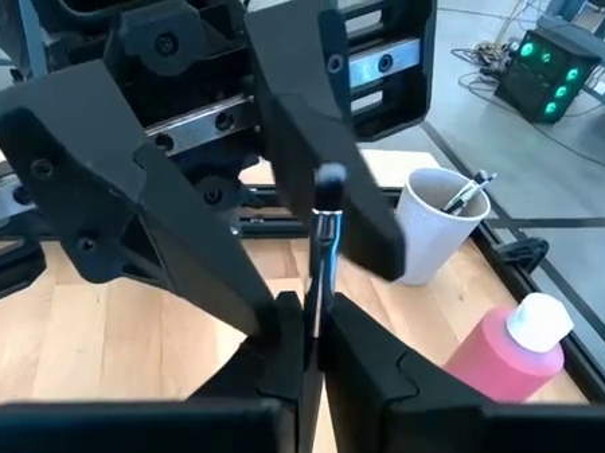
Is the gripper going to be short of the pink bottle at x=507, y=359 even after moving 26 cm in the direction it points?
=> no
Euclidean distance, fingertips → the white cup at x=438, y=231? A rough figure will do.
=> 34 cm
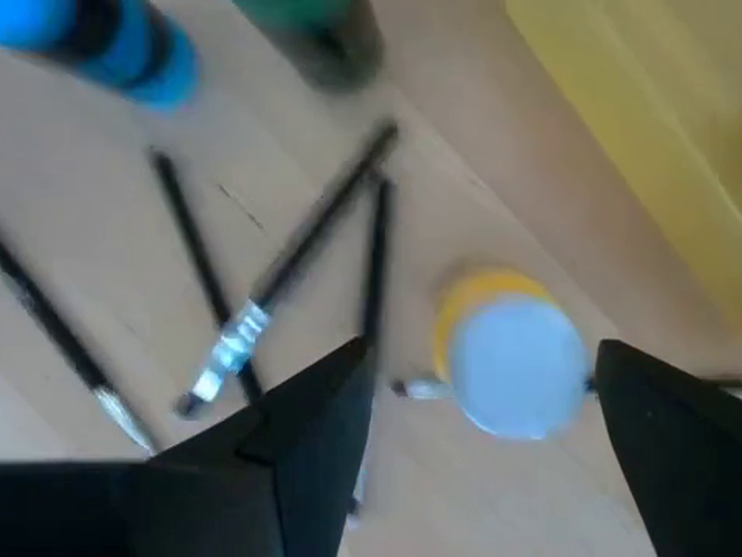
Is the gripper going to be short of the blue bottle at x=112, y=39 even after moving 11 cm in the direction it points?
=> no
Euclidean distance, fingertips → the translucent yellow tray at x=665, y=67? A rough figure will do.
=> 14 cm
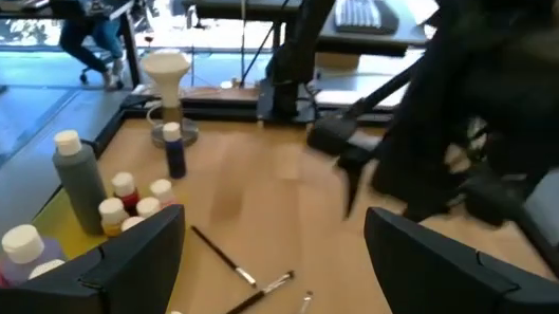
Is the gripper going to be short of the tall grey squeeze bottle at x=75, y=163 even after moving 74 cm in the direction it points?
=> no
Euclidean distance, fingertips → the purple bottle at x=31, y=251? A rough figure will do.
=> 28 cm
